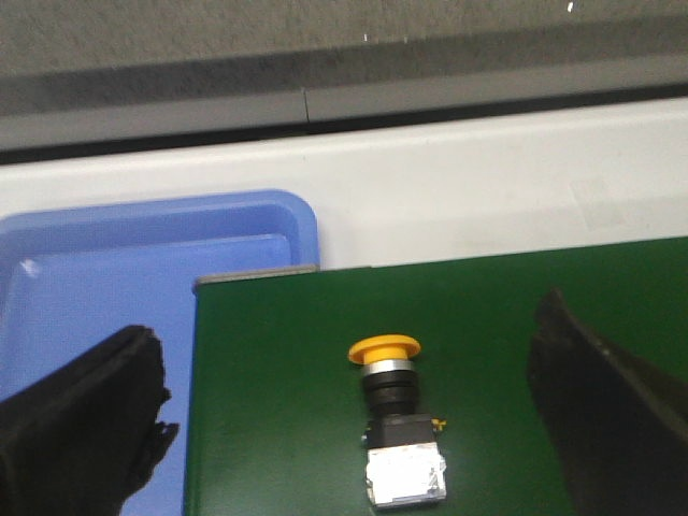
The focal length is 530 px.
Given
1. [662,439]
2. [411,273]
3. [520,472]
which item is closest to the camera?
[662,439]

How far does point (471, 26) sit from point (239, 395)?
0.314 meters

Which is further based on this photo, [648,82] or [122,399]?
[648,82]

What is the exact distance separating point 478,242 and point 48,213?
327 millimetres

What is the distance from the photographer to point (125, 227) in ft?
1.306

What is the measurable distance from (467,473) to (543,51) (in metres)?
0.321

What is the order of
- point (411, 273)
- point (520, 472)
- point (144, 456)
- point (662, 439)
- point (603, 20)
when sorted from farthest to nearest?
point (603, 20), point (411, 273), point (520, 472), point (144, 456), point (662, 439)

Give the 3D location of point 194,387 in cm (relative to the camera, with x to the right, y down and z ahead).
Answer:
(-8.3, 8.4, 29.0)

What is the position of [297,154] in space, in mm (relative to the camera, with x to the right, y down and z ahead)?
(-42, -71, 466)

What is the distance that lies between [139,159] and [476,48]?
29.8 centimetres

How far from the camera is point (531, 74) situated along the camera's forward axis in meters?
0.442

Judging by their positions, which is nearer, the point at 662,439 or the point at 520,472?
the point at 662,439

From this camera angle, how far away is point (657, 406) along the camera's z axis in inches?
2.68

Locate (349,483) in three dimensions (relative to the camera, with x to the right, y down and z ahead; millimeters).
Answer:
(2, 122, 261)

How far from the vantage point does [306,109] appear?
0.451 m

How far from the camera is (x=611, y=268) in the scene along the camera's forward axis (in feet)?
1.047

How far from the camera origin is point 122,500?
0.284 ft

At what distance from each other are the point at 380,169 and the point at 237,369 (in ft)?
0.749

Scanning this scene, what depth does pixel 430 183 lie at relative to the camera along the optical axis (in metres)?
0.448

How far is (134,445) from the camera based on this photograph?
8.9 cm

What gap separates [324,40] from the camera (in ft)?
1.312

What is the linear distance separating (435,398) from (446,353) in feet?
0.086

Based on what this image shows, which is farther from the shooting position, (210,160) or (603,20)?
(210,160)
